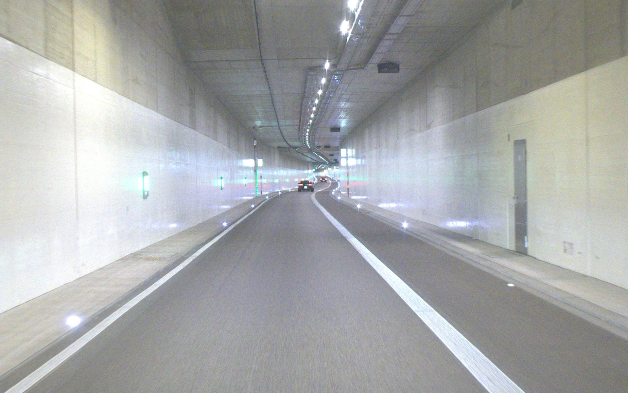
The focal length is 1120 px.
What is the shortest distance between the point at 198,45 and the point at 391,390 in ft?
78.6

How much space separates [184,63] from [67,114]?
49.7 feet

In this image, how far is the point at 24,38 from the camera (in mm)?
12951

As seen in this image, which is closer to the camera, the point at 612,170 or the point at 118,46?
the point at 612,170

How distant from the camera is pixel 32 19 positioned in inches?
528

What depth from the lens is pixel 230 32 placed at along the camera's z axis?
1189 inches

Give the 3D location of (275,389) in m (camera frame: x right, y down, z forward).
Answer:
(-0.27, 1.46, 8.40)

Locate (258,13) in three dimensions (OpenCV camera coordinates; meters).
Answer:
(-1.37, -4.55, 28.71)

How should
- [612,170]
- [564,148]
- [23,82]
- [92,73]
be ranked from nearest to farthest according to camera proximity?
[23,82], [612,170], [92,73], [564,148]

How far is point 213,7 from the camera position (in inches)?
1104

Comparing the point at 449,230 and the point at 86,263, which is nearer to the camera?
the point at 86,263

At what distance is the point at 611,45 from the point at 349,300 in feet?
17.1

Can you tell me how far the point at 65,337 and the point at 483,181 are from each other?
57.7 feet

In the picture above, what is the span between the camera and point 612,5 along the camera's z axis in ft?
51.1

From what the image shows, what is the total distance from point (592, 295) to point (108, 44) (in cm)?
901

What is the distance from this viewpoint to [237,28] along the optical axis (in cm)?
2987

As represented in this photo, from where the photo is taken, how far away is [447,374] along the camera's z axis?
890 centimetres

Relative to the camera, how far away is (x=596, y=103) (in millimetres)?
16444

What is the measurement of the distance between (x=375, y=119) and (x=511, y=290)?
5074cm

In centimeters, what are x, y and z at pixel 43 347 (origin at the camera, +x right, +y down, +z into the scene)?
(-243, 139, 1015)

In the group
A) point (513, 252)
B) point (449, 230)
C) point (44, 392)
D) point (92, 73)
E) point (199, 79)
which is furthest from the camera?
point (199, 79)

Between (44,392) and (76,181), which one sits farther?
(76,181)

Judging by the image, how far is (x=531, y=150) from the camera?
21422mm
